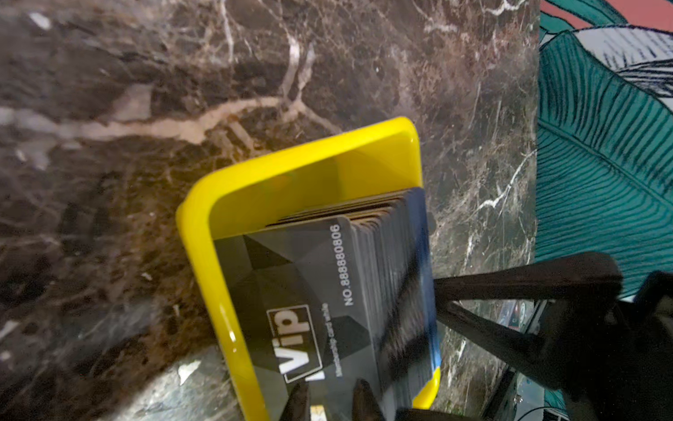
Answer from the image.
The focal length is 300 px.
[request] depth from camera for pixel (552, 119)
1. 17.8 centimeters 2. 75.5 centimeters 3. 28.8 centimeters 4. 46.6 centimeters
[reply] 4. 46.6 centimeters
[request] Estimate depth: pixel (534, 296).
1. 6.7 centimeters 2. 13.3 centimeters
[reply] 2. 13.3 centimeters
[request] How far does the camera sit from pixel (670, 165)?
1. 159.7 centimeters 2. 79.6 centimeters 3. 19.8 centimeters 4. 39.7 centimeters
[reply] 4. 39.7 centimeters
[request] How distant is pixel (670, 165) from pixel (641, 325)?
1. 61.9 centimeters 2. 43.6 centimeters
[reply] 2. 43.6 centimeters
